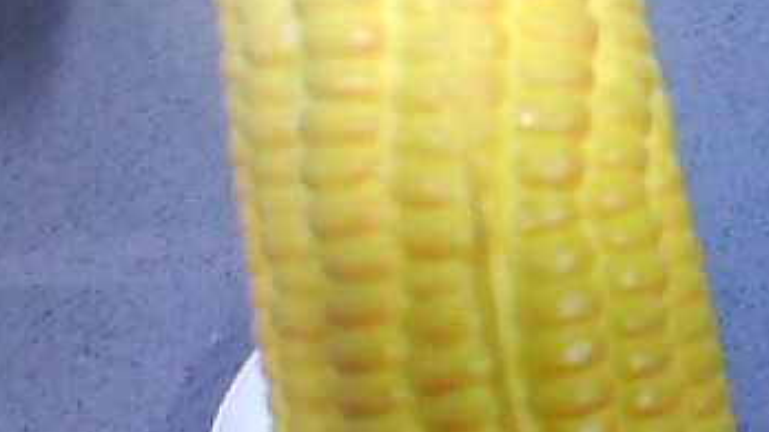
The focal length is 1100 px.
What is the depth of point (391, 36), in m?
0.090
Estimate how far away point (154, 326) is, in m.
0.521
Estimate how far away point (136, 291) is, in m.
0.533
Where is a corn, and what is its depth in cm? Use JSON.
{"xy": [490, 333], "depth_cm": 9.2}
